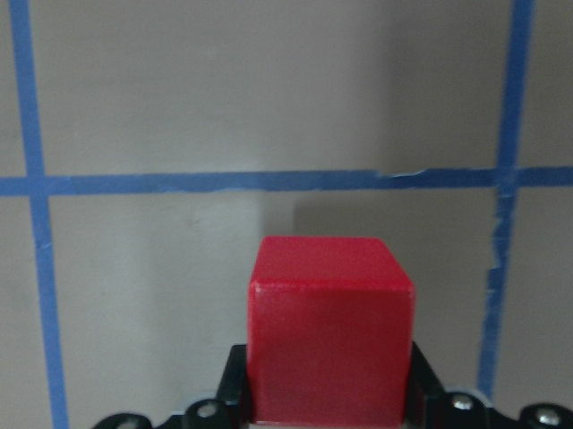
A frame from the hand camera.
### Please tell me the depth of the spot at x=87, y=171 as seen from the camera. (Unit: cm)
21.6 centimeters

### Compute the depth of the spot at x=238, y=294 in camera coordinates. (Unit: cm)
22.4 centimeters

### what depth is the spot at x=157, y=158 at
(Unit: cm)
21.3 centimeters

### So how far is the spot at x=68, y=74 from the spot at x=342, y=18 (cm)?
13.9 centimeters

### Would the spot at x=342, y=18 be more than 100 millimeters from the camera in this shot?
Yes

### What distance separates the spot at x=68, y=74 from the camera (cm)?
20.8 centimeters

